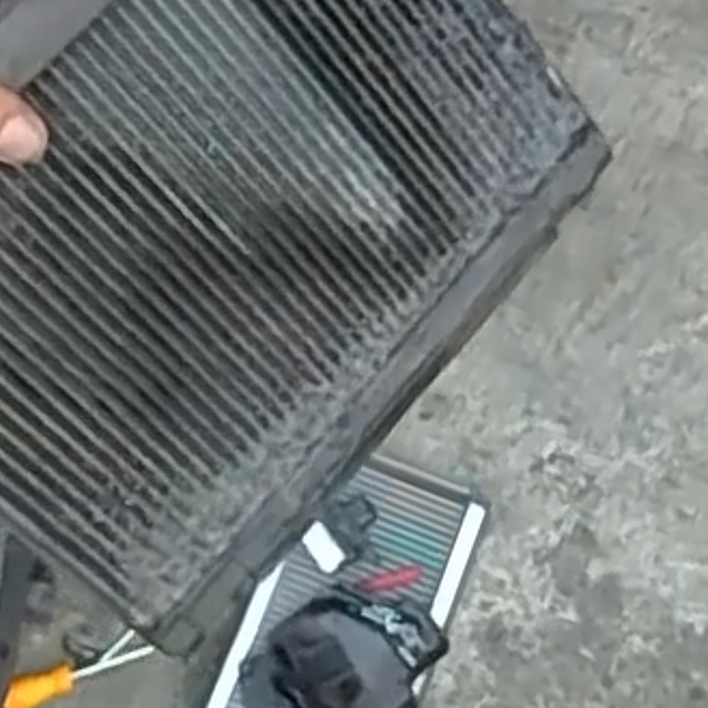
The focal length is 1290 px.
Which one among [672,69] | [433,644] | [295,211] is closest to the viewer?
[295,211]

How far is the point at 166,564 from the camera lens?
0.50 meters

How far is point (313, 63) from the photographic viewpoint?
489 mm

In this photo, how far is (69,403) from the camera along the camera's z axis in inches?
18.39

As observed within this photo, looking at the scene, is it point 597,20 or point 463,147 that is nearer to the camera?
point 463,147

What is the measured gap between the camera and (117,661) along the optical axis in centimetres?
104.5

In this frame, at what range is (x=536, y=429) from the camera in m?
1.11

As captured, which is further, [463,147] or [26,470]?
[463,147]

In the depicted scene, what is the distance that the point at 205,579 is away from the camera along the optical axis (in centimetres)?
50.3

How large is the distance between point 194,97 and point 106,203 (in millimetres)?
50

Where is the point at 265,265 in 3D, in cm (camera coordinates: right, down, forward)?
(-3.4, -3.4, 49.5)

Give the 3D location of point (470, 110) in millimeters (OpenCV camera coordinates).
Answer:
(48, -100, 527)

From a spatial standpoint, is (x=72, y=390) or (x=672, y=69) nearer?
(x=72, y=390)

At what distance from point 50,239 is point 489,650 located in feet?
2.31

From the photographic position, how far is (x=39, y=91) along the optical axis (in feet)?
1.44

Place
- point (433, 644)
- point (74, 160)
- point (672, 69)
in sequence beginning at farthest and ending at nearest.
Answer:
point (672, 69), point (433, 644), point (74, 160)

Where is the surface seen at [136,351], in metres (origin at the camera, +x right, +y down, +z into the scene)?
(-0.080, -0.001, 0.477)

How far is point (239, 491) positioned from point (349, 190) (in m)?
0.12

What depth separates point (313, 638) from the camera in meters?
0.98

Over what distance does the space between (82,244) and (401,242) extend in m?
0.13

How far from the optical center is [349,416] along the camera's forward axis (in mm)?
520

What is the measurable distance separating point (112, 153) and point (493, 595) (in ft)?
2.30

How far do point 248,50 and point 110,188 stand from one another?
0.07 metres
